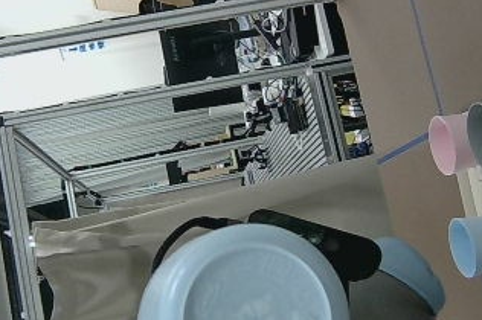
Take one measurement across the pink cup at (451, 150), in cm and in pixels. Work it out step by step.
Real size ~ 6.9 cm
Edges: (444, 116), (456, 171)
Size in pixels = sqrt((456 - 444)**2 + (171 - 116)**2) = 56 px
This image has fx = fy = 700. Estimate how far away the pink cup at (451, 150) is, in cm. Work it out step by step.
Depth = focal length * real size / size in pixels = 700 * 6.9 / 56 = 86.2 cm
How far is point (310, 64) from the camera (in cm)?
212.4
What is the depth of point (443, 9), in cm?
101.1
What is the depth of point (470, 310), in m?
1.126
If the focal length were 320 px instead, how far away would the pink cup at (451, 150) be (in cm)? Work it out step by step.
Depth = focal length * real size / size in pixels = 320 * 6.9 / 56 = 39.4 cm
